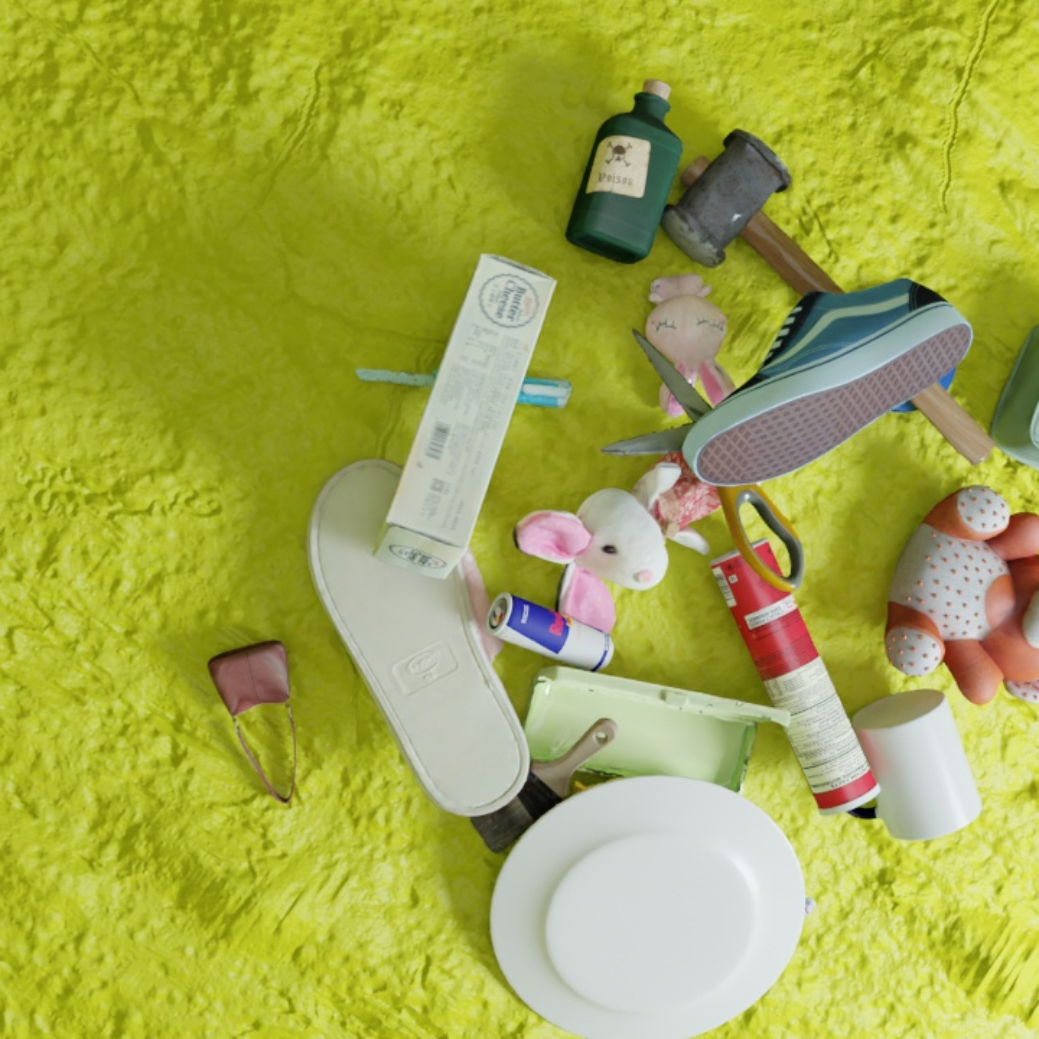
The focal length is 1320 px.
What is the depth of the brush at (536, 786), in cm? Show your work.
Edge pixels: (482, 839), (615, 723)
Physical size parallel to the image plane ≈ 13.2 cm
Size in the image = sqrt((615 - 482)^2 + (839 - 723)^2) = 176 px
Depth = focal length * physical size / size in the image = 1320 * 13.2 / 176 = 99.0 cm
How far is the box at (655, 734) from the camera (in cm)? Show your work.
Edge pixels: (534, 678), (784, 726)
Physical size parallel to the image plane ≈ 19.6 cm
Size in the image = sqrt((784 - 534)^2 + (726 - 678)^2) = 255 px
Depth = focal length * physical size / size in the image = 1320 * 19.6 / 255 = 101.5 cm
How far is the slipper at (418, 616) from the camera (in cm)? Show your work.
Edge pixels: (332, 477), (506, 805)
Physical size parallel to the image plane ≈ 27.2 cm
Size in the image = sqrt((506 - 332)^2 + (805 - 477)^2) = 371 px
Depth = focal length * physical size / size in the image = 1320 * 27.2 / 371 = 96.8 cm
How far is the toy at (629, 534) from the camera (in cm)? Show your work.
Edge pixels: (557, 601), (719, 496)
Physical size parallel to the image plane ≈ 14.5 cm
Size in the image = sqrt((719 - 557)^2 + (601 - 496)^2) = 193 px
Depth = focal length * physical size / size in the image = 1320 * 14.5 / 193 = 99.2 cm
